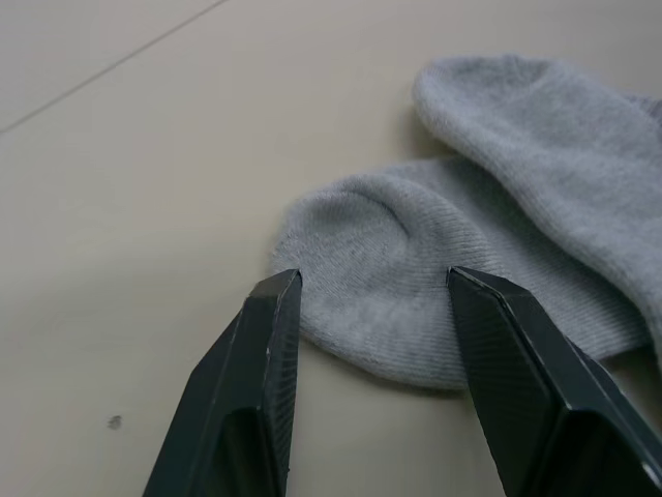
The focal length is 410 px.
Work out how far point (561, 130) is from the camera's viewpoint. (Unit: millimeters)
Approximately 127 mm.
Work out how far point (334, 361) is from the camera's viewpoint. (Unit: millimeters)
Approximately 96 mm.
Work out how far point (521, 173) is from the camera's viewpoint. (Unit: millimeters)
Approximately 108 mm.
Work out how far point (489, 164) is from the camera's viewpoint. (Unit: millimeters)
Approximately 112 mm.
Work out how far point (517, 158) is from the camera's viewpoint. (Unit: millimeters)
Approximately 111 mm.
